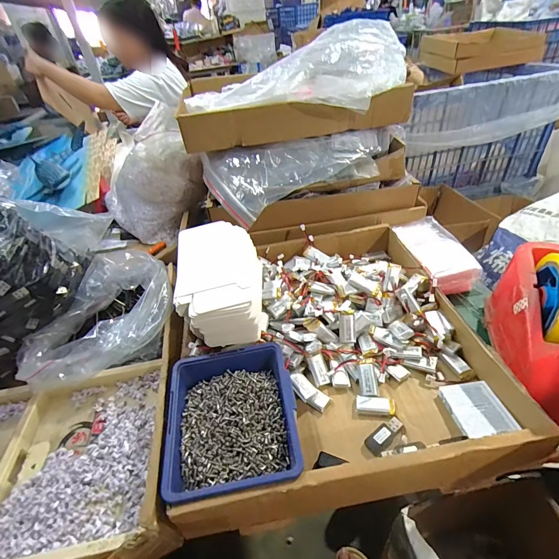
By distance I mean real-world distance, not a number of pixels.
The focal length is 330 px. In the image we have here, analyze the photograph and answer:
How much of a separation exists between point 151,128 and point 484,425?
29.02 inches

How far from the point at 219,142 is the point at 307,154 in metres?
0.145

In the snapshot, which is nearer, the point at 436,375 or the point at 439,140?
the point at 436,375

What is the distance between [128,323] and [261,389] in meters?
0.194

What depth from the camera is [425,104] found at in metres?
1.183

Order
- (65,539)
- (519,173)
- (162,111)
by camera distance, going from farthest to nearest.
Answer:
(519,173) → (162,111) → (65,539)

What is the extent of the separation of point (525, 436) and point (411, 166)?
1.273 metres

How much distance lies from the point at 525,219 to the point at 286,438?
1118 mm

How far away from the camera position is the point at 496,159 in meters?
1.393

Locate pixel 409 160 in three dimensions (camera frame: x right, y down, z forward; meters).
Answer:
(0.530, -0.483, 1.336)

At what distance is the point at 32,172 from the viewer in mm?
765

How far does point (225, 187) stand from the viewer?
1.688 feet

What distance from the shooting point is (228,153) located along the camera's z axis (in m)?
0.547

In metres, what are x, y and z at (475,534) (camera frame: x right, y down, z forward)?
(0.484, 0.630, 0.809)

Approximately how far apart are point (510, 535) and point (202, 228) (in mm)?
1029

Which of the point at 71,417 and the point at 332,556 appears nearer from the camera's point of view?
the point at 71,417

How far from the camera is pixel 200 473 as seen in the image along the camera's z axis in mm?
300

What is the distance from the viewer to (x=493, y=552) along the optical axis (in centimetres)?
77.4

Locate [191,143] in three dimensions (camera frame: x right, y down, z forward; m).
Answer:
(-0.143, -0.222, 0.534)

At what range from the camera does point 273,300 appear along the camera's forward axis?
1.540 feet

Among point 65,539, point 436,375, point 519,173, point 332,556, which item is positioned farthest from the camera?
point 519,173

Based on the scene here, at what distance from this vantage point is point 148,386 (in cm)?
41.4

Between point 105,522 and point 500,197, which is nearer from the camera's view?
point 105,522
